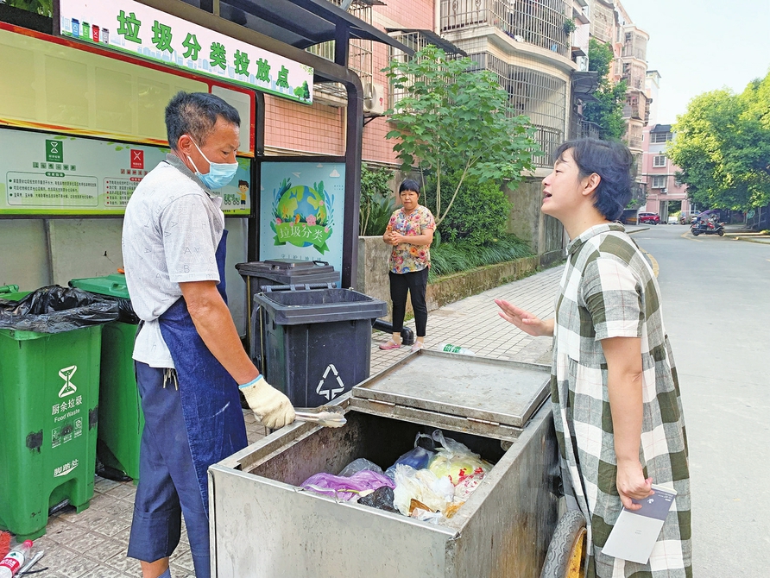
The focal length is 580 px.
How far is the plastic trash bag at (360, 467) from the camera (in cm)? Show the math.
Endpoints: (337, 475), (382, 470)
Physical span ≈ 18.8 cm
Span in pixels = √((382 − 337)² + (475 − 470)²) = 45 px
Depth = focal length × physical span / span in pixels = 580 × 18.8 / 45 = 242.3 cm
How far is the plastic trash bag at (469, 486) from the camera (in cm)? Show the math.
Endpoints: (481, 471), (455, 501)
Physical span ≈ 15.5 cm
Span in pixels = √((481 − 455)² + (501 − 471)²) = 40 px
Depth = focal length × physical span / span in pixels = 580 × 15.5 / 40 = 224.8 cm
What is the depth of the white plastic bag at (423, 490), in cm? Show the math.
Endpoints: (393, 490), (454, 490)
Physical span ≈ 22.6 cm
Span in pixels = 454 − 393 = 61 px
Depth = focal length × physical span / span in pixels = 580 × 22.6 / 61 = 214.9 cm
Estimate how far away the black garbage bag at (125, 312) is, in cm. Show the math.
Endpoints: (127, 298), (127, 323)
Physical span ≈ 14.5 cm
Span in pixels = 323 − 298 = 25 px
Depth = focal length × physical span / span in pixels = 580 × 14.5 / 25 = 336.4 cm
